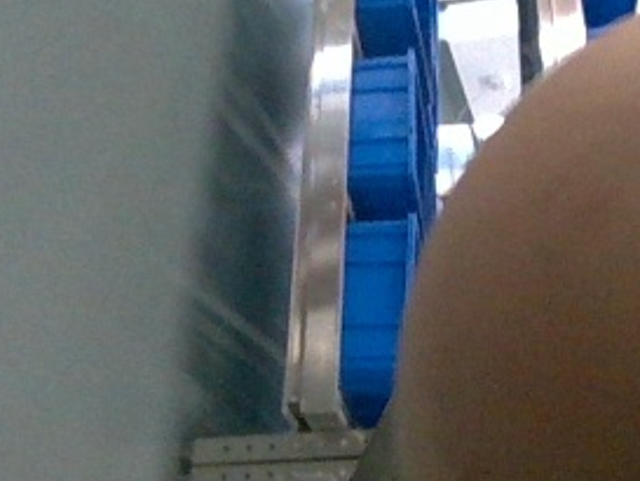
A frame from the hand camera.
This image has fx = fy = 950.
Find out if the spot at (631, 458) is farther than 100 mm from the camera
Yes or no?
no
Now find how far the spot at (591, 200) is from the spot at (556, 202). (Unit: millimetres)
3
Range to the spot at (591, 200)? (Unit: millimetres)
70
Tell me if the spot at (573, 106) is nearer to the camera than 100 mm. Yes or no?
yes
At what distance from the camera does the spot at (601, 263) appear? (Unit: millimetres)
67
